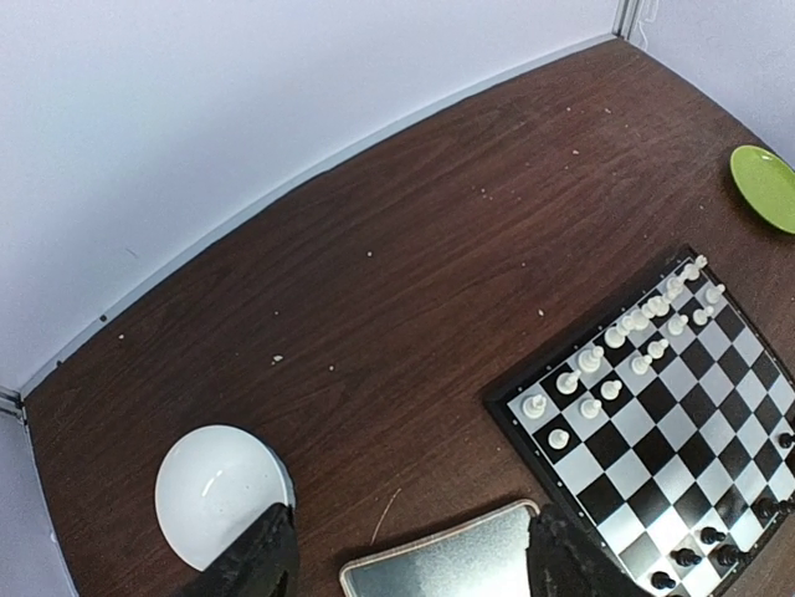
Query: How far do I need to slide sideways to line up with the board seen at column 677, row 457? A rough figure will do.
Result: Right by 23 cm
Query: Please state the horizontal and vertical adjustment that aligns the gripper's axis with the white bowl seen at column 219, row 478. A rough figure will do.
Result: Left by 16 cm, down by 17 cm
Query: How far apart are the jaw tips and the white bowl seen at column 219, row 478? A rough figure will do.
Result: About 29 cm
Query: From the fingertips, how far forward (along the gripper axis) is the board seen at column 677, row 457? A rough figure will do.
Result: About 16 cm
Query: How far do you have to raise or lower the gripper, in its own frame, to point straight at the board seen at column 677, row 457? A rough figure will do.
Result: Down by 15 cm
